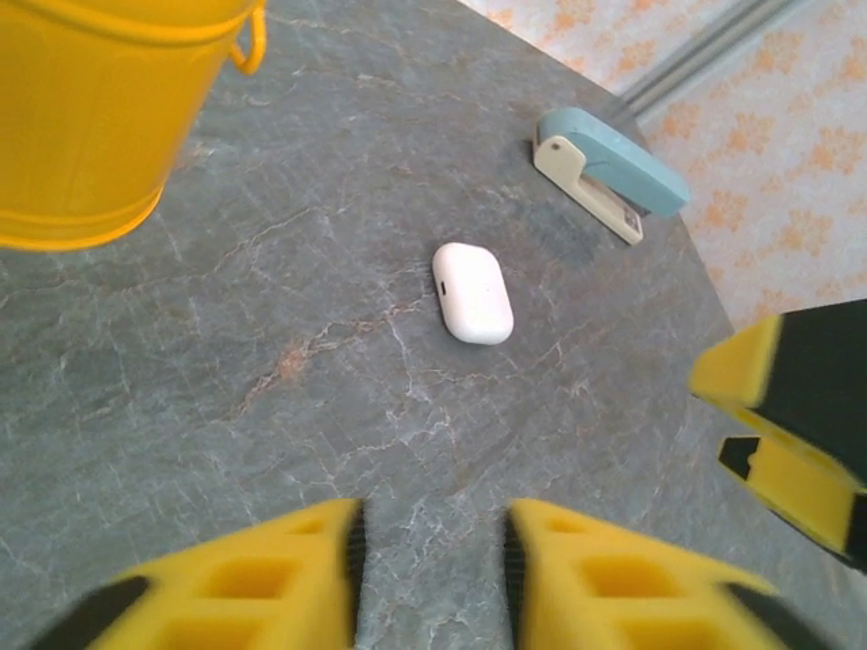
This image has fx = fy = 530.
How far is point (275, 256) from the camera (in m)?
0.24
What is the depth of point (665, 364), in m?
0.45
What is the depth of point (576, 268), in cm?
42.0
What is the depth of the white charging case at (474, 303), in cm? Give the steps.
Actual size ≈ 5.8 cm
Opposite edges: (459, 244), (485, 344)
Size in pixels = √((485 - 459)² + (344 - 244)²) = 103 px
Depth = focal length · actual size / size in pixels = 530 · 5.8 / 103 = 29.8 cm
